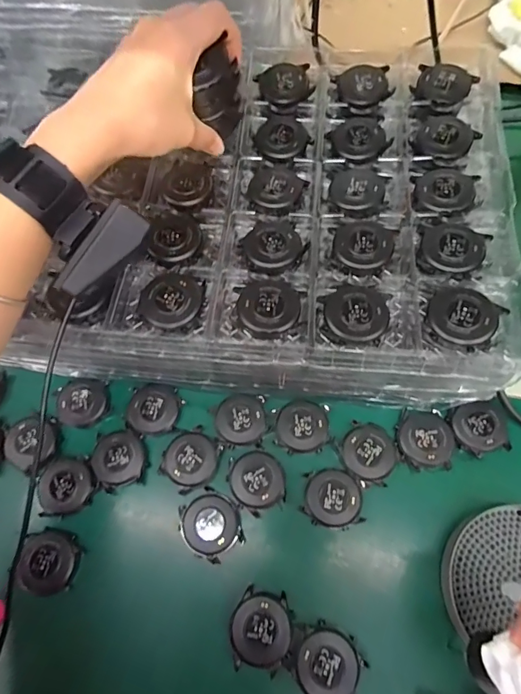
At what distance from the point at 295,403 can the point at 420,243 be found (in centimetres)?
16.4

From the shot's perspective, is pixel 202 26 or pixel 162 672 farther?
pixel 162 672

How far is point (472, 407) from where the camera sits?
1.155 ft

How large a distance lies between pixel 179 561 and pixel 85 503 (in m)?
0.185

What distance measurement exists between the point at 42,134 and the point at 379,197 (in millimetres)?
242

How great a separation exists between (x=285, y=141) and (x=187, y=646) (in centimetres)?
51.2

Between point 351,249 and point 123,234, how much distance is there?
164 millimetres

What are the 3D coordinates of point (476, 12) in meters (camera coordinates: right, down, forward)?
(0.285, -0.442, 0.551)

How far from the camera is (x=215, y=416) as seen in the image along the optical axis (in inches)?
14.35

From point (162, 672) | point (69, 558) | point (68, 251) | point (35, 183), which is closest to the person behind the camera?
point (35, 183)

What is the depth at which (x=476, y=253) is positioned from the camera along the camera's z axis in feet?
0.996

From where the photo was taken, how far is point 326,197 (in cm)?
35.4

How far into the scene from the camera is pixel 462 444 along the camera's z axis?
0.348 m

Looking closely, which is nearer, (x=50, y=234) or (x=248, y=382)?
(x=50, y=234)

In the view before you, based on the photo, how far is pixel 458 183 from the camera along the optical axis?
32.7 cm

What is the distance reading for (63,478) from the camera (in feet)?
1.132

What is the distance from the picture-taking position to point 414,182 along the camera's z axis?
34.2cm

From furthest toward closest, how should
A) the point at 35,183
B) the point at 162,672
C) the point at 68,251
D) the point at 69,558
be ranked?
the point at 162,672
the point at 69,558
the point at 68,251
the point at 35,183

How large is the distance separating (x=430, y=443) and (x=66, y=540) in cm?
30.3

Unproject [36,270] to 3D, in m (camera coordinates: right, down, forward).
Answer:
(-0.138, -0.047, 0.257)

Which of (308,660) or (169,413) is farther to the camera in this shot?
(169,413)

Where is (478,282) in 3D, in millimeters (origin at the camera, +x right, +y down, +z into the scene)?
(162, -48, 310)

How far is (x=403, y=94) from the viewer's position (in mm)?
372
